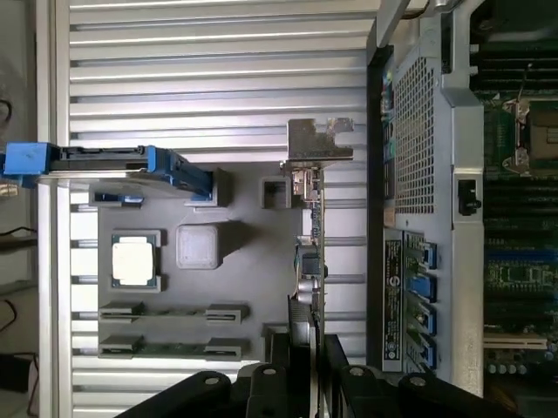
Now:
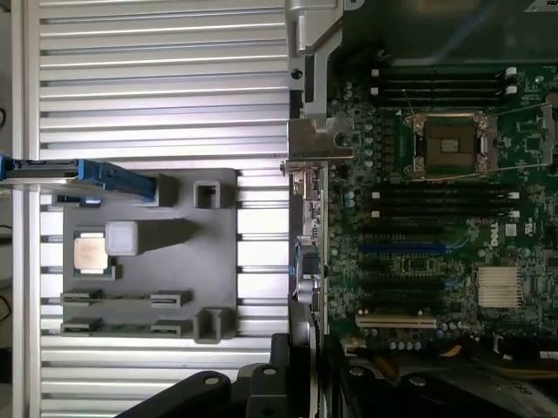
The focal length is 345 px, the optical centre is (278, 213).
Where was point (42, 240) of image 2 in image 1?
[72, 245]
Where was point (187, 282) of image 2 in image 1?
[243, 295]
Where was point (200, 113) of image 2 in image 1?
[258, 98]
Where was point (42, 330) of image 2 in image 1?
[73, 349]
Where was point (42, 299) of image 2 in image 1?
[72, 313]
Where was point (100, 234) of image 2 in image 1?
[144, 239]
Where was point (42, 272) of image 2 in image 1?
[72, 282]
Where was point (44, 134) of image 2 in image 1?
[74, 122]
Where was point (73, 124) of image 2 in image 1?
[108, 111]
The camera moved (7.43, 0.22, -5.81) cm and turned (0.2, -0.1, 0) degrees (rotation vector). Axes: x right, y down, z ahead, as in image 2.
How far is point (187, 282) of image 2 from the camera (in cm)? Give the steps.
Match in image 1: (243, 295)
Lens distortion: small
With the camera's turn undone = (243, 295) rotated by (-0.2, 0.1, 0) degrees = (244, 296)
Shift in x = 244 - 187 = 57 px
Pixels from centre = 244 - 278 = -34 px
Depth = (focal length * move right - pixels from centre * move ahead) / shift = (345 * 7.43 - (-34) * (-5.81)) / 57 = (2563.35 - 197.54) / 57 = 2365.81 / 57 = 41.5 cm
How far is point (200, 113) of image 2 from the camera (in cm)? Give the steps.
Match in image 1: (258, 98)
Lens distortion: small
With the camera's turn undone = (258, 98) rotated by (-0.2, 0.1, 0) degrees = (259, 99)
Shift in x = 259 - 200 = 59 px
Pixels from centre = 259 - 278 = -19 px
Depth = (focal length * move right - pixels from centre * move ahead) / shift = (345 * 7.43 - (-19) * (-5.81)) / 59 = (2563.35 - 110.39) / 59 = 2452.96 / 59 = 41.6 cm
